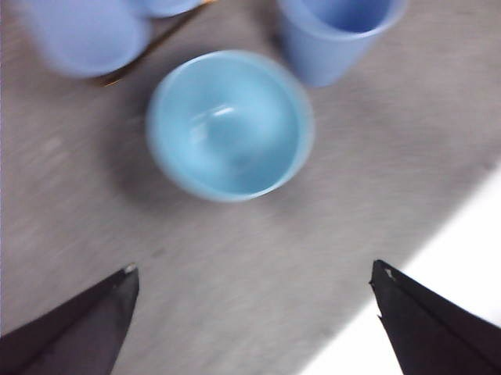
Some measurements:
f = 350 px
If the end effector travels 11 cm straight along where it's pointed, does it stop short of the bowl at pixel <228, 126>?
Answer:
yes
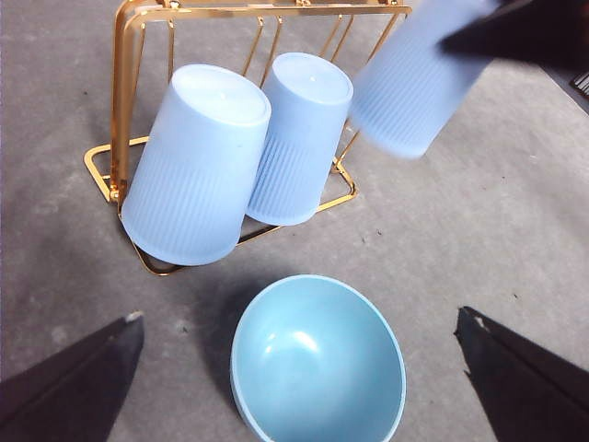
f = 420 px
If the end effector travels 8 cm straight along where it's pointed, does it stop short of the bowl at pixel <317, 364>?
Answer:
yes
